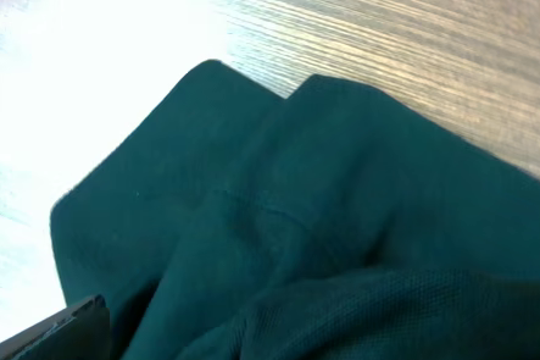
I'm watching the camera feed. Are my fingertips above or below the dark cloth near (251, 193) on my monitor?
Below.

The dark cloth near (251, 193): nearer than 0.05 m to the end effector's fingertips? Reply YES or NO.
NO.

